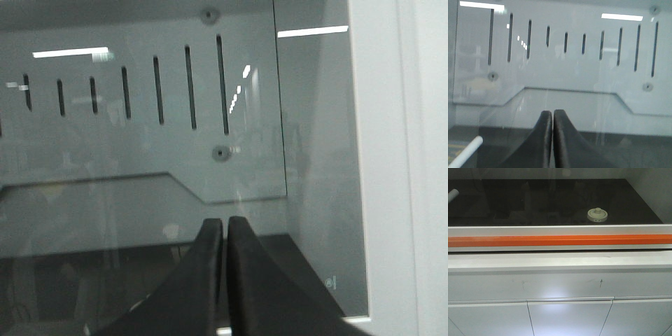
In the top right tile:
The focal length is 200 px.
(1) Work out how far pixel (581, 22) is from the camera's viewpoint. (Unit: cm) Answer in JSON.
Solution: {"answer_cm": 102.1}
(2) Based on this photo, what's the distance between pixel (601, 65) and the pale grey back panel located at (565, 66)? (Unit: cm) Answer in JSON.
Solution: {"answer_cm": 18.9}
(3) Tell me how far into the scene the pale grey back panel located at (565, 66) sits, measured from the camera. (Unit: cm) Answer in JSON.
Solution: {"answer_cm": 101.8}
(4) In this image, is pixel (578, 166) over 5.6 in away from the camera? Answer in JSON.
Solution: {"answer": false}
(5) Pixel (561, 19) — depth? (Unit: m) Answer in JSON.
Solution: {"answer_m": 1.009}
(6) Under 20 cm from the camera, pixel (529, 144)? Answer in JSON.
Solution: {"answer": true}
